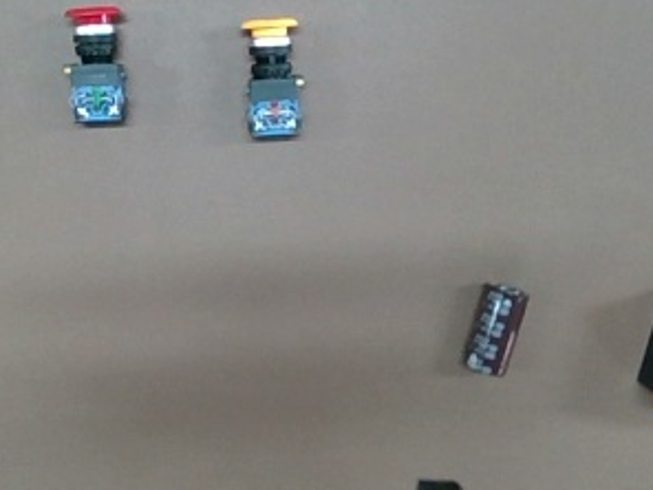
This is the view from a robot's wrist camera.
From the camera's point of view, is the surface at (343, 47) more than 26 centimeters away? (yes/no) Yes.
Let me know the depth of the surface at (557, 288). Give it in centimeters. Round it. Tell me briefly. Close to 65 centimeters.
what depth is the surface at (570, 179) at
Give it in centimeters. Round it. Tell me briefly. Roughly 64 centimeters.
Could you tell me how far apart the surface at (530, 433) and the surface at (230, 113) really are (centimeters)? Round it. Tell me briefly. Best guess: 33 centimeters.
